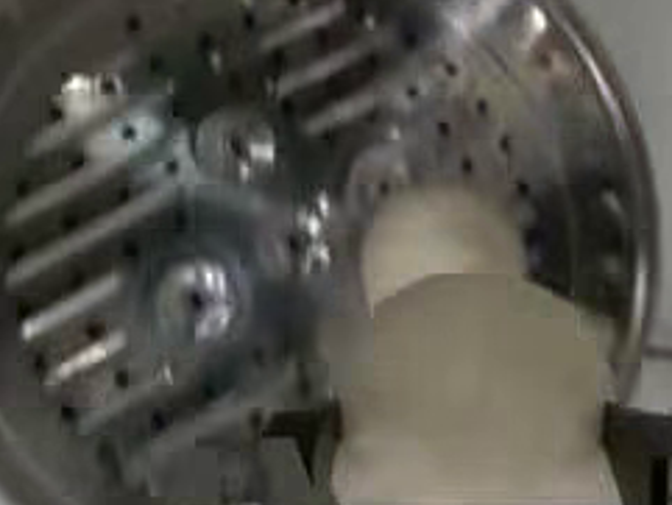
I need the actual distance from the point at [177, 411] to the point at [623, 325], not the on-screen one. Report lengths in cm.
19 centimeters

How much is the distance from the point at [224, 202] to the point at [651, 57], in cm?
39 centimeters

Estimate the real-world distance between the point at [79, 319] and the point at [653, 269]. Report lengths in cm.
24 centimeters

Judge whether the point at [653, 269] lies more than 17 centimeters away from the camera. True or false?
true

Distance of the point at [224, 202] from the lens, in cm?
41 centimeters

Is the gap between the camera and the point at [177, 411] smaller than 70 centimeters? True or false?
true

